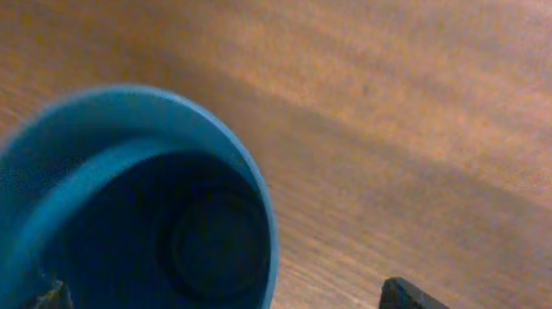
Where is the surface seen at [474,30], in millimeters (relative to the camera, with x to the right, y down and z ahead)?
(132, -83, 294)

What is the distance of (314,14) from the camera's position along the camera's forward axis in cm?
30.5

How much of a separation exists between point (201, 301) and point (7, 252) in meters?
0.14

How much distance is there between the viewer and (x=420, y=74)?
11.42 inches

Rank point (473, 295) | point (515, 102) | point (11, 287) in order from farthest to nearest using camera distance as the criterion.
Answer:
point (515, 102) → point (473, 295) → point (11, 287)

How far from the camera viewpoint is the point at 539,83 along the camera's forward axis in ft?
0.93

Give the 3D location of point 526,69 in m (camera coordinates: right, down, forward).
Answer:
(0.160, -0.055, 0.286)

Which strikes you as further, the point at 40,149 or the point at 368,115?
the point at 368,115

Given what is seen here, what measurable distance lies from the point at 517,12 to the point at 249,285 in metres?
0.25

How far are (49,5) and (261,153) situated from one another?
0.22m

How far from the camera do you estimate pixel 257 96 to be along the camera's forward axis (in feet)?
0.97

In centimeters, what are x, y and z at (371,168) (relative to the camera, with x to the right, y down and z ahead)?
(6.0, 0.9, 27.9)

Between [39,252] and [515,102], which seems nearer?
[39,252]

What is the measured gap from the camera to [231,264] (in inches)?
10.47

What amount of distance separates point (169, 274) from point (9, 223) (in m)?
0.14

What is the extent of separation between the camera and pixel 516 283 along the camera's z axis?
10.20 inches

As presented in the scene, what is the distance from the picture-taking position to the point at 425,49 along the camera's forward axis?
293 millimetres

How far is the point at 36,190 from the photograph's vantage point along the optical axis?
5.56 inches

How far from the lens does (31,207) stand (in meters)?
0.14

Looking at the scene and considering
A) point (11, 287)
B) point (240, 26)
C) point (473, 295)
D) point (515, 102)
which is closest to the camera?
point (11, 287)

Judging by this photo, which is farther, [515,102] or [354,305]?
[515,102]

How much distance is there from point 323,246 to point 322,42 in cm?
14.0

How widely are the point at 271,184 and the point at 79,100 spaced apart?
17.1 cm
